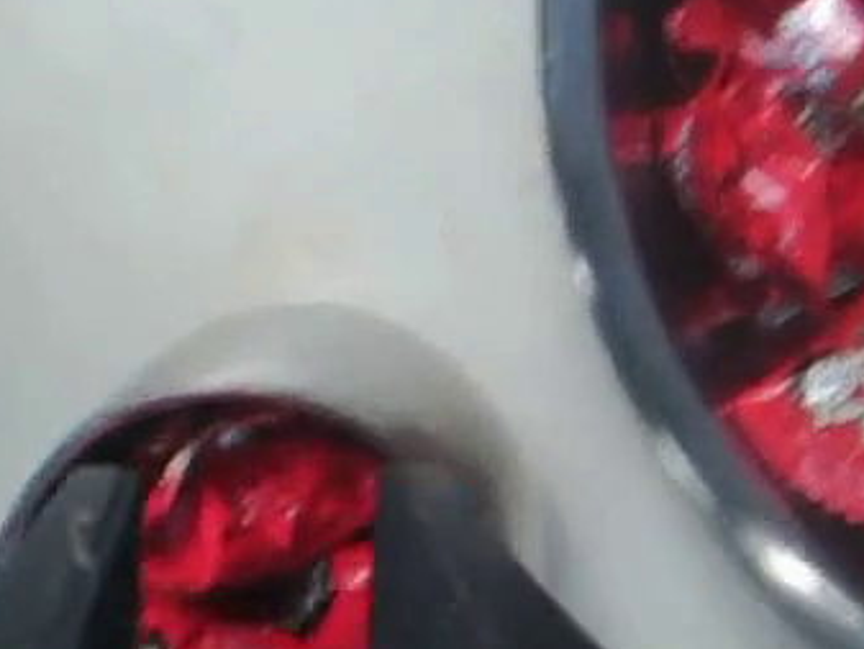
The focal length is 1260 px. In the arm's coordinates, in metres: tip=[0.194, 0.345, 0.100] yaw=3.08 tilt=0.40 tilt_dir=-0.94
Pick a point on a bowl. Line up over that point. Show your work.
Bowl: pixel (862, 601)
Going straight down, the gripper lands at: (340, 457)
Error right in the picture ≈ 0.066 m
Error up in the picture ≈ -0.020 m
Picture right, in the arm's axes = (cos(yaw), sin(yaw)) = (cos(3.08), sin(3.08)) = (-0.998, 0.062)
Picture up, in the arm's axes = (-sin(yaw), cos(yaw)) = (-0.062, -0.998)
Move = error right × picture right + error up × picture up = 0.066 × (-0.998, 0.062) + (-0.020) × (-0.062, -0.998) = (-0.065, 0.024) m
New position = tip + move = (0.194, 0.345) + (-0.065, 0.024) = (0.129, 0.369) m
Length of the move = √((-0.065)² + 0.024²) = 0.069 m
Lined up to begin with (within 0.02 m)? 0.069 ≥ 0.02, so no
